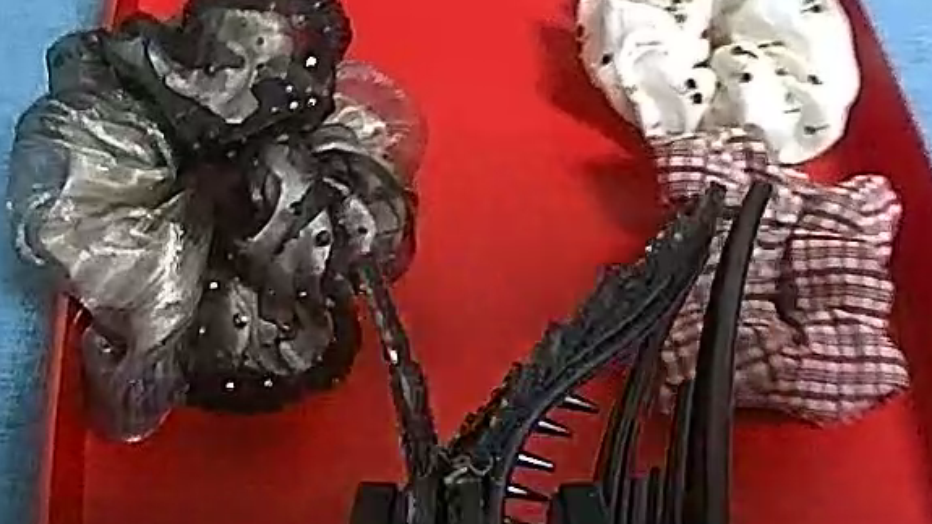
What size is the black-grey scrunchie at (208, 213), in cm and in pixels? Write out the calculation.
True span ≈ 9.2 cm
Opposite edges: (142, 14), (303, 398)
Span in pixels = √((303 − 142)² + (398 − 14)²) = 416 px
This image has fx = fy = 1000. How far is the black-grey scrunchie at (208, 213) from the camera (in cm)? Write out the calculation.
Depth = focal length × true span ÷ span in pixels = 1000 × 9.2 ÷ 416 = 22.1 cm
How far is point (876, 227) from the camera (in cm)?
25.9
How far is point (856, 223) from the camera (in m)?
0.254
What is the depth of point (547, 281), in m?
0.264
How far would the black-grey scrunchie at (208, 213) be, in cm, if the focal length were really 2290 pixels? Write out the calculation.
Depth = focal length × true span ÷ span in pixels = 2290 × 9.2 ÷ 416 = 50.6 cm
